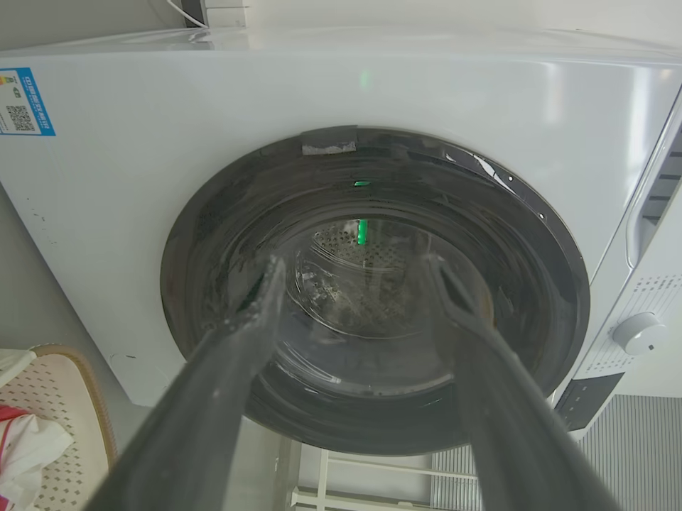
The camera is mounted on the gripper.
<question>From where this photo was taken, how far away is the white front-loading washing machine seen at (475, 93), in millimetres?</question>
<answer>279 mm</answer>
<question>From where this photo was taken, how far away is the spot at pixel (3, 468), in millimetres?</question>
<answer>395 mm</answer>
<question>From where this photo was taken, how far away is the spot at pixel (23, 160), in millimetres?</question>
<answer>405 mm</answer>
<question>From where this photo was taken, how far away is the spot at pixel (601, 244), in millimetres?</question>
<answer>349 mm</answer>
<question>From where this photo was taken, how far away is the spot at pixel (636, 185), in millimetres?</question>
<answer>308 mm</answer>
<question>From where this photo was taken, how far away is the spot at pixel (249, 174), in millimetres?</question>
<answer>324 mm</answer>
